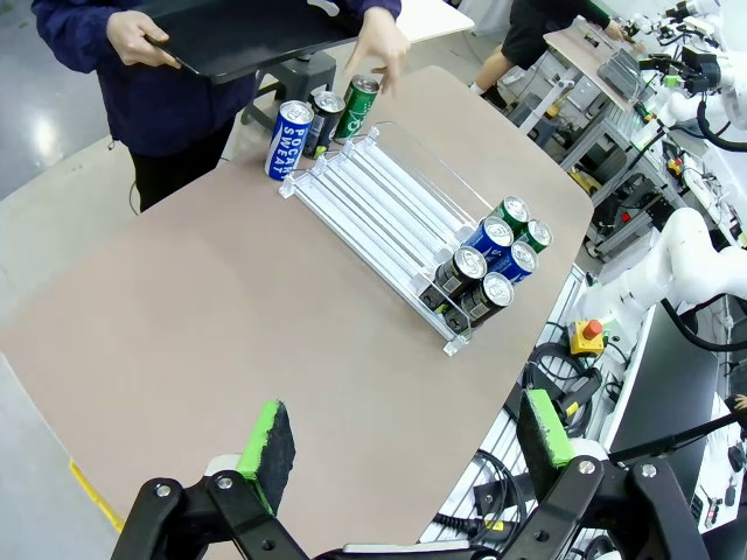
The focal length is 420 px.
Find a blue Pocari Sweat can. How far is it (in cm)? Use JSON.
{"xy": [491, 238], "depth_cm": 59.1}
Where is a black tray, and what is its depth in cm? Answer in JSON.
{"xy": [224, 40], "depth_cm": 53.4}
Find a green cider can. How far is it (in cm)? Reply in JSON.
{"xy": [364, 88], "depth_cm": 66.0}
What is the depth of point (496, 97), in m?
2.599
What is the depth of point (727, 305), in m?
3.071
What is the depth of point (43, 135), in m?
1.462
